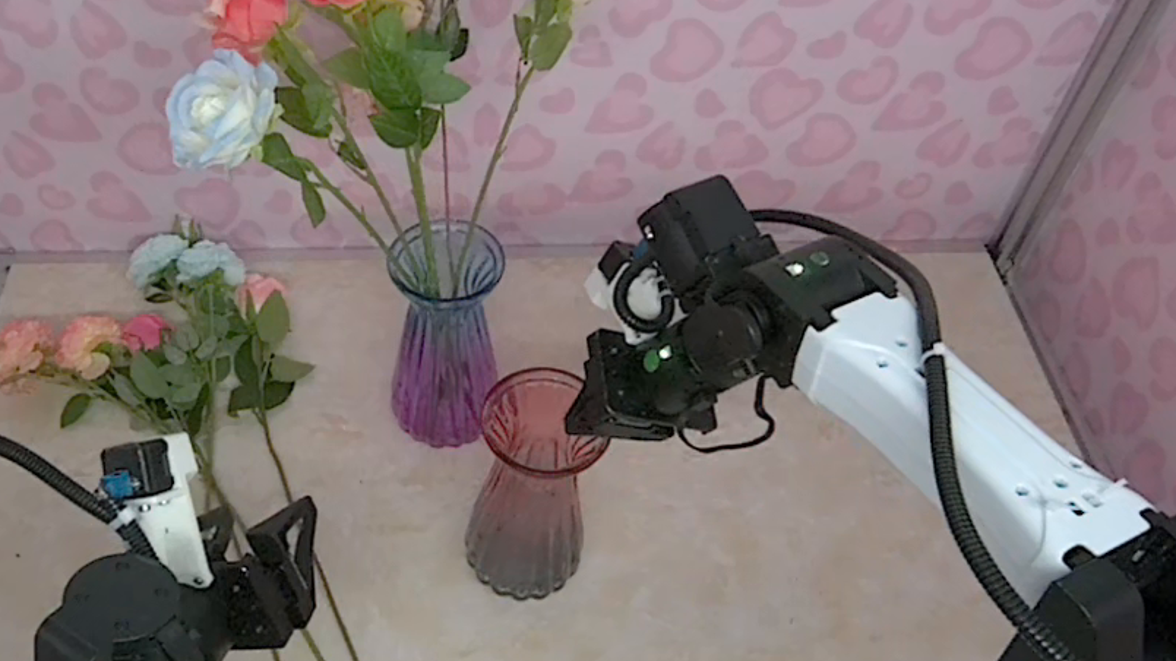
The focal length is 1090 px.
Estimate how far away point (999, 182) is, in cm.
120.0
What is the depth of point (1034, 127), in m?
1.147
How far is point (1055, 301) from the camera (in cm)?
120.6
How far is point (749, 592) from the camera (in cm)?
97.8
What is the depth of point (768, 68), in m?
1.089
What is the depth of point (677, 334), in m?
0.737
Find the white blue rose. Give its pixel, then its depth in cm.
(218, 111), 70.4 cm
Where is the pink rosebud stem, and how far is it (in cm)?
(266, 378), 110.6 cm
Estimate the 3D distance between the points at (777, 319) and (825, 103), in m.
0.599
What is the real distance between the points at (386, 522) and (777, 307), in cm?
50.4
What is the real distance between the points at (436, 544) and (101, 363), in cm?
38.4
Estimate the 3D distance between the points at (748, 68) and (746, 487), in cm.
41.4
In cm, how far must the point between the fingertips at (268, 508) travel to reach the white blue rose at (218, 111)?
26.5
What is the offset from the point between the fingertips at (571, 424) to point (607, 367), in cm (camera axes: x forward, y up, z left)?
-9.6, 4.6, -1.3
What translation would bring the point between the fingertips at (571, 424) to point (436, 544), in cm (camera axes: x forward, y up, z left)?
15.6, -12.1, 10.4
